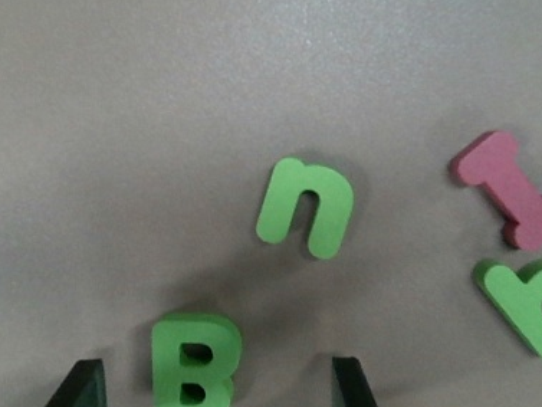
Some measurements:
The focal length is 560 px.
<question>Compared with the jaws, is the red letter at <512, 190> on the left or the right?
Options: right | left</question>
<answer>right</answer>
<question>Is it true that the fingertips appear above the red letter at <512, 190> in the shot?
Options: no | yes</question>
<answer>no</answer>
